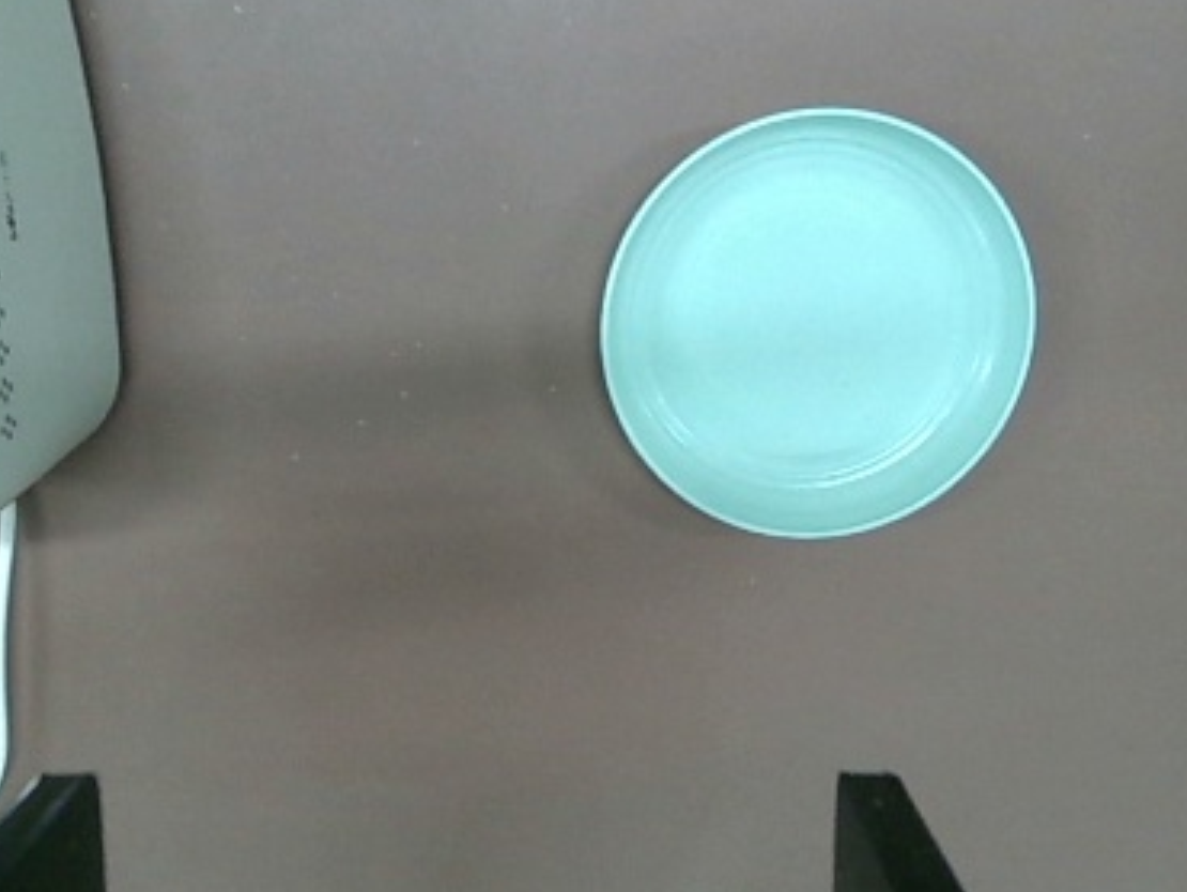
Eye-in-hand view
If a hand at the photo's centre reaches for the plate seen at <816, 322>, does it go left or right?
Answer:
right
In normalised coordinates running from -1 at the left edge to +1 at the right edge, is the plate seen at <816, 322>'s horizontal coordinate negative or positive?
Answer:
positive
